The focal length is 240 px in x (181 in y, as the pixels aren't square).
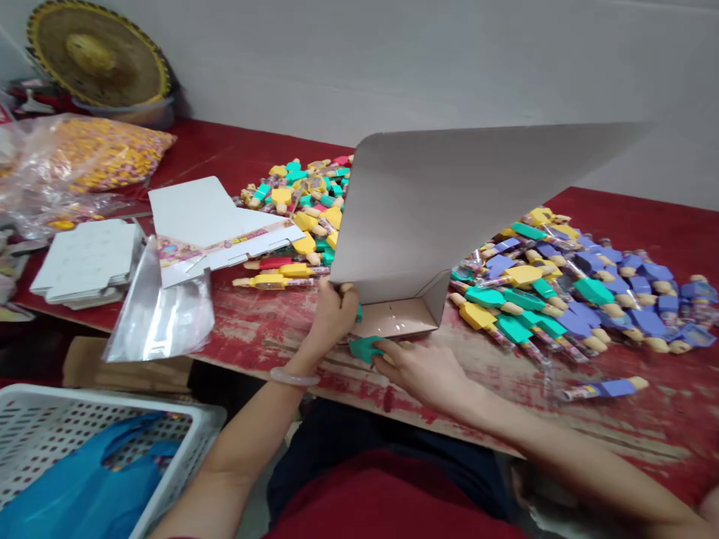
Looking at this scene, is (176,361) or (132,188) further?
(132,188)

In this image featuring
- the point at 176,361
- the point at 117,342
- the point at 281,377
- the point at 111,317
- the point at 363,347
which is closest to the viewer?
the point at 281,377

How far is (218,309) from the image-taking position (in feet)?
1.65

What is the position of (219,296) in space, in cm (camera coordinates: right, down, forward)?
(-31.9, 8.0, 52.1)

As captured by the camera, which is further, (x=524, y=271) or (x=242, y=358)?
(x=524, y=271)

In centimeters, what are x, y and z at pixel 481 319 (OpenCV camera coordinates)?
(26.7, 14.6, 53.3)

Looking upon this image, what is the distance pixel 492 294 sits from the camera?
55.1 cm

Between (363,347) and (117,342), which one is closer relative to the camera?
(363,347)

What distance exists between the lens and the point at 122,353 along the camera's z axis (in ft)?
1.29

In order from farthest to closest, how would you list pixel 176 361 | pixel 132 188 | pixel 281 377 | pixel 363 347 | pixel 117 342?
1. pixel 132 188
2. pixel 176 361
3. pixel 117 342
4. pixel 363 347
5. pixel 281 377

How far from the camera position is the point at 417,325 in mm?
495

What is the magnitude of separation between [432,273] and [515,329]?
0.29 meters

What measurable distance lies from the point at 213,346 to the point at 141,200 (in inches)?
25.86

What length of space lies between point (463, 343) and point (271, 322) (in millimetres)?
417

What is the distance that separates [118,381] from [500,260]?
1105mm

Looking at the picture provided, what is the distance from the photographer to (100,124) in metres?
0.70

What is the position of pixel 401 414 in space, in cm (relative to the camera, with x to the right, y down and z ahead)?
(7.2, 33.4, 41.5)

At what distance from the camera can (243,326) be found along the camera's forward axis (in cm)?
48.4

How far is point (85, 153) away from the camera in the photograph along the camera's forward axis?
2.250 feet

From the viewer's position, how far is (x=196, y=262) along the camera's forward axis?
474mm

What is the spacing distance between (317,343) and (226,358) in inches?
10.26

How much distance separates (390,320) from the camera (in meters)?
0.49

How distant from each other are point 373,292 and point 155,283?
47.4 cm
